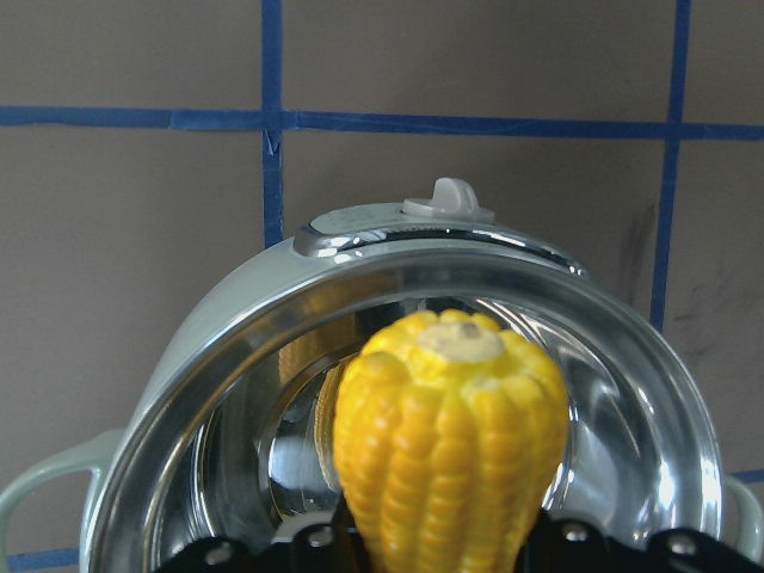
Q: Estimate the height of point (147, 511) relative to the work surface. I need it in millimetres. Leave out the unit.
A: 115
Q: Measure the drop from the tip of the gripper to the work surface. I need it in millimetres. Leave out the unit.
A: 167
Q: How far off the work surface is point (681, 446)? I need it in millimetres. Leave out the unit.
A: 126
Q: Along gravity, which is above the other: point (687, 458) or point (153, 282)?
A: point (687, 458)
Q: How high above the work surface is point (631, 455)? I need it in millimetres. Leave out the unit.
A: 107
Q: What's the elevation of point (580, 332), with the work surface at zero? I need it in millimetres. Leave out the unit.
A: 122
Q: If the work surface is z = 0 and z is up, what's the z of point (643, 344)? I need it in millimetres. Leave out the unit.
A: 128
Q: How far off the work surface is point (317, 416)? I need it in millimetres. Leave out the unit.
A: 52
